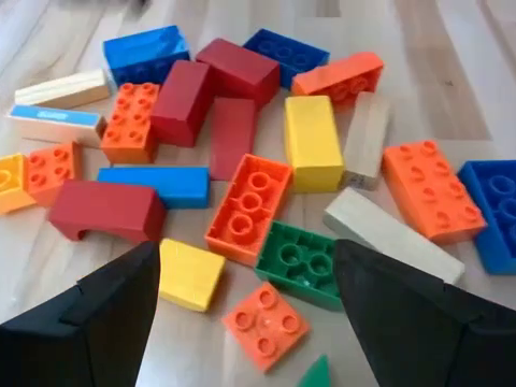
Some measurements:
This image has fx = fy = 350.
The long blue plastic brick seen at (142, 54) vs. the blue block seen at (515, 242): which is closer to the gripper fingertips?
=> The blue block.
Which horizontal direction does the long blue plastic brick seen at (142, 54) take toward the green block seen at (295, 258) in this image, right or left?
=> Right.
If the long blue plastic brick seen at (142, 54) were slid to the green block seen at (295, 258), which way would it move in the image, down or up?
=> Down.
